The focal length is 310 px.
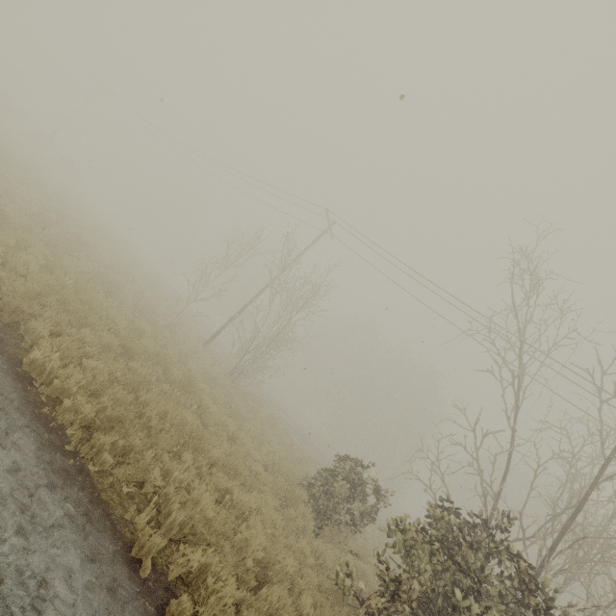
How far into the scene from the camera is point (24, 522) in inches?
126

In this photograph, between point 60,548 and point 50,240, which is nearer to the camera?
point 60,548

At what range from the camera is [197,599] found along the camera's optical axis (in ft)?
13.2

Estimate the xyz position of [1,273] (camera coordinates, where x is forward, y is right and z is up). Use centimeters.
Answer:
(622, -619, 69)

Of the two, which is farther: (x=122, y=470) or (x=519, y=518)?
(x=519, y=518)

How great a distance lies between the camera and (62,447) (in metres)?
4.29

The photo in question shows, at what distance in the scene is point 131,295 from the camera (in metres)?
13.3

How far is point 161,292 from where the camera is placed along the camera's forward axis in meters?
23.2

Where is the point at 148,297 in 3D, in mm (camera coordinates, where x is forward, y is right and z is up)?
(17172, -8881, 563)

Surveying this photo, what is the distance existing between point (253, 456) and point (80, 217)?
22318 millimetres

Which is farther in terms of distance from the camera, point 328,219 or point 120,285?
point 328,219

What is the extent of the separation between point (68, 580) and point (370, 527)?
45.3ft

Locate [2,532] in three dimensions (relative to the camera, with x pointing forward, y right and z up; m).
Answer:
(2.99, -2.96, -2.18)

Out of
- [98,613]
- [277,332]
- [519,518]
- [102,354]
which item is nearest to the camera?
[98,613]

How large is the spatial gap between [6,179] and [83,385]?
12.6 m

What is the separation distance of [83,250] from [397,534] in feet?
46.1

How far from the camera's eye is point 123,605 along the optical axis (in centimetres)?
328

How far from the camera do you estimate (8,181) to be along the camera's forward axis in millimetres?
12469

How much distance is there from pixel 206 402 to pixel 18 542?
21.2 ft

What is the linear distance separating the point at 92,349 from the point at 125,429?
8.35 ft

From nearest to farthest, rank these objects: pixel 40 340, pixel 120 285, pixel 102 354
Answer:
1. pixel 40 340
2. pixel 102 354
3. pixel 120 285

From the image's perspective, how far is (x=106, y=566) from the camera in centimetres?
347
